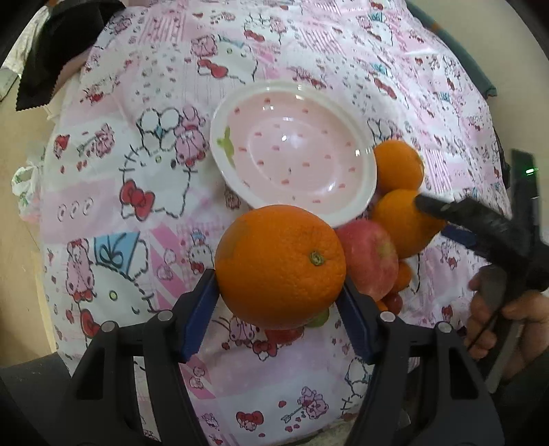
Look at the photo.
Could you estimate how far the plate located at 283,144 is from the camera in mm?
240 mm
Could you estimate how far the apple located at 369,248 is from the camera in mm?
164 mm
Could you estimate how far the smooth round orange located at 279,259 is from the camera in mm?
83 mm
